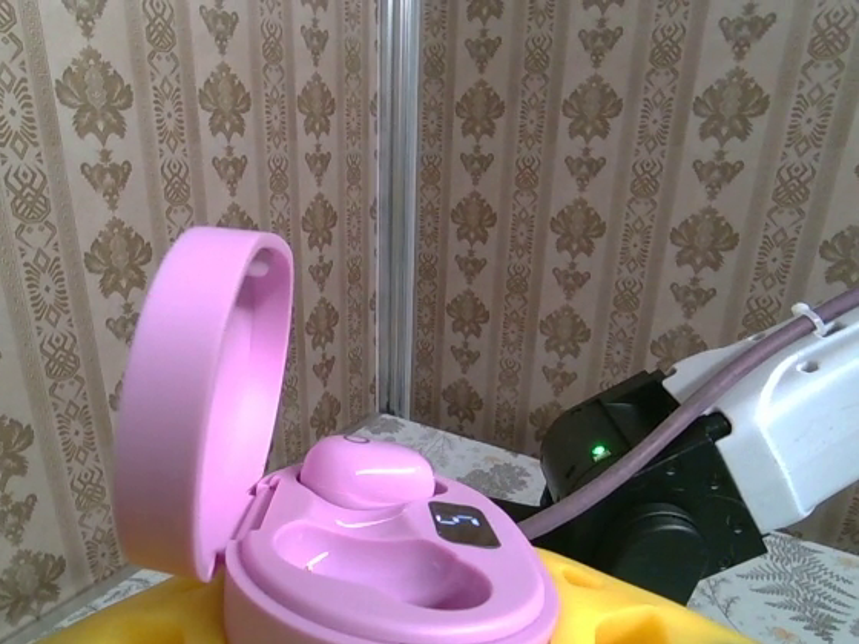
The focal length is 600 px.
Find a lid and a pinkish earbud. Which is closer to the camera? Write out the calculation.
Lid: at (203, 382), depth: about 5.2 cm
Pinkish earbud: at (359, 474), depth: about 8.7 cm
Comparison: 5.2 < 8.7
Closer: lid
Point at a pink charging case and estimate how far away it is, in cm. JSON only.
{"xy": [393, 606], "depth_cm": 5.8}
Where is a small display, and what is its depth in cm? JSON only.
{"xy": [462, 525], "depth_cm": 8.1}
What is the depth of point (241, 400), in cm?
9.5
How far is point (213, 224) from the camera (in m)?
0.624
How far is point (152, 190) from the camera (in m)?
0.558
